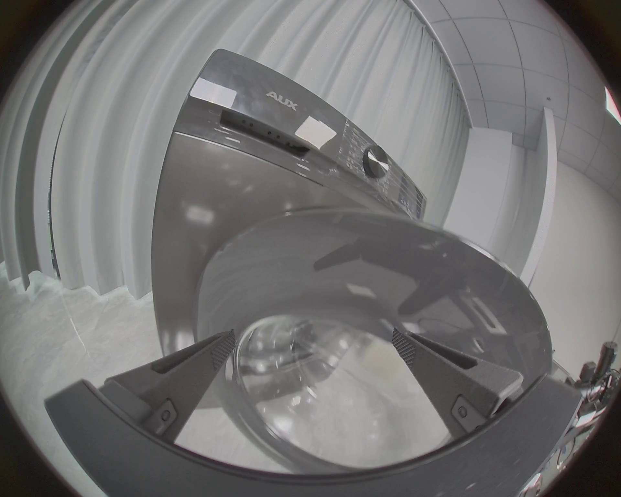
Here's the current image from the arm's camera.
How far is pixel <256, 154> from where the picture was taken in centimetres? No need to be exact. About 19 cm.
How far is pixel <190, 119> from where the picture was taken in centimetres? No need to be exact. About 13 cm.
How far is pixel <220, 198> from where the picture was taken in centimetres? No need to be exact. About 19 cm.
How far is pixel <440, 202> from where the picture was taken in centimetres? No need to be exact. About 172 cm.
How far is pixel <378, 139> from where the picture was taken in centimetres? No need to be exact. About 90 cm.
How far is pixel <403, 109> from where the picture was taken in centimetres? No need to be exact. About 90 cm.
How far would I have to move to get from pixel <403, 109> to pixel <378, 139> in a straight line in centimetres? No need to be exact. About 41 cm.
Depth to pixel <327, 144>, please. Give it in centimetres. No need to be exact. About 22 cm.
